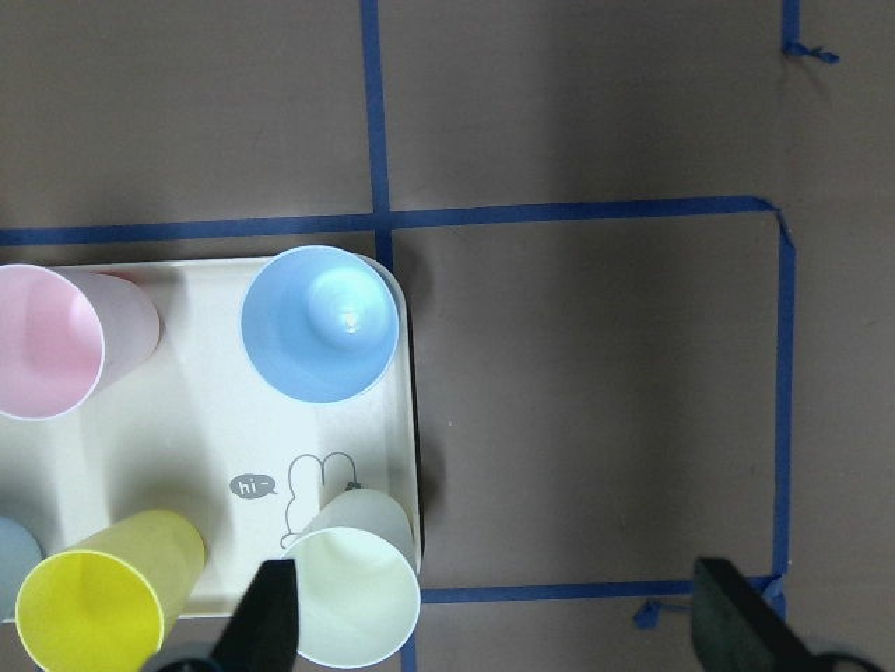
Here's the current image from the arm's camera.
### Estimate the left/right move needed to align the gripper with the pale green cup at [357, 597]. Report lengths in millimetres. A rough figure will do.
left: 70 millimetres

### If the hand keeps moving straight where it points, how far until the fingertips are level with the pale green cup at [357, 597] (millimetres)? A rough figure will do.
214 millimetres

